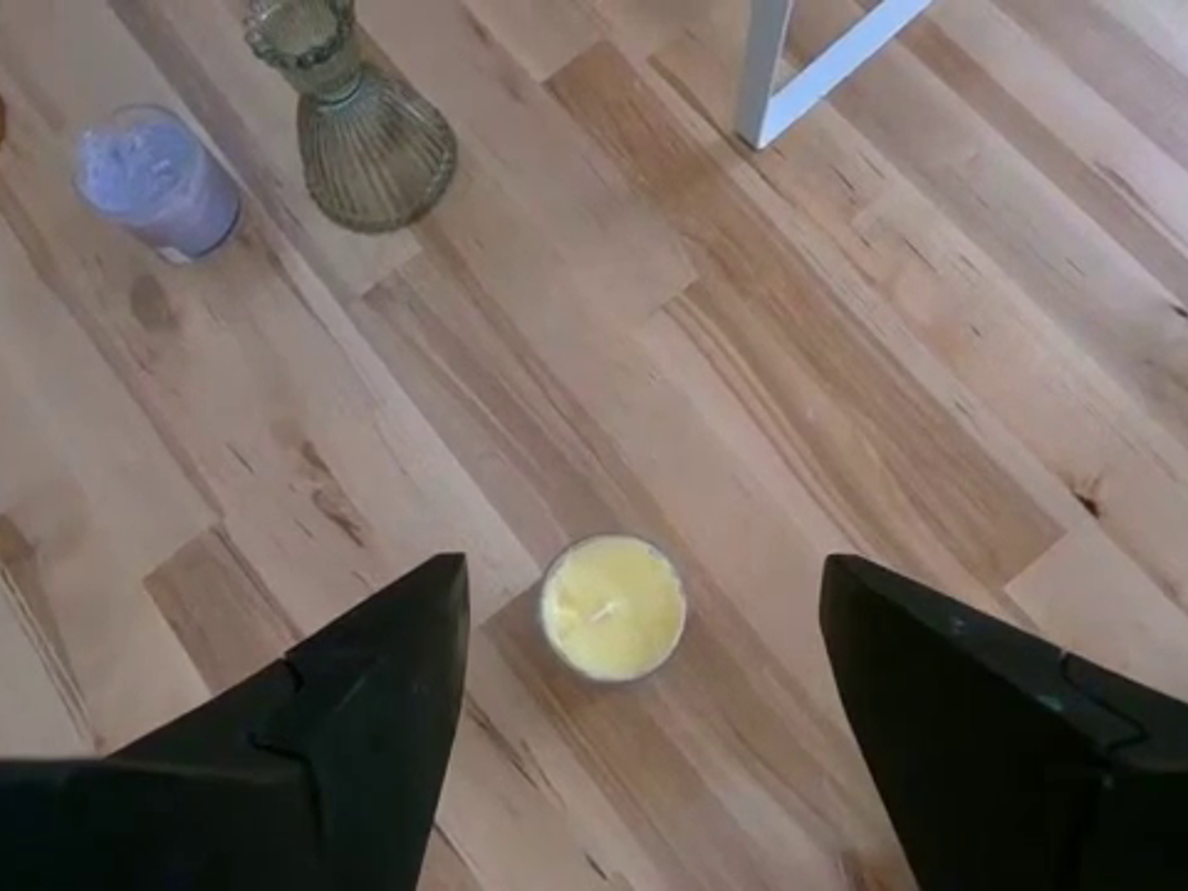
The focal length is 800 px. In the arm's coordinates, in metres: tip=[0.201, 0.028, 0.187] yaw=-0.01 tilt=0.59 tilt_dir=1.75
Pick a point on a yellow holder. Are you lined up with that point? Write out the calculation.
Yellow holder: at (612, 607)
Going straight down, the gripper lands at: (678, 613)
Error right in the picture ≈ -0.022 m
Error up in the picture ≈ 0.002 m
Picture right, in the arm's axes = (cos(yaw), sin(yaw)) = (cos(-0.01), sin(-0.01)) = (1.000, -0.010)
Picture up, in the arm's axes = (-sin(yaw), cos(yaw)) = (0.010, 1.000)
Move = error right × picture right + error up × picture up = -0.022 × (1.000, -0.010) + 0.002 × (0.010, 1.000) = (-0.022, 0.002) m
New position = tip + move = (0.201, 0.028) + (-0.022, 0.002) = (0.179, 0.030) m
Length of the move = √((-0.022)² + 0.002²) = 0.022 m
Lined up (within 0.02 m)? 0.022 ≥ 0.02, so no
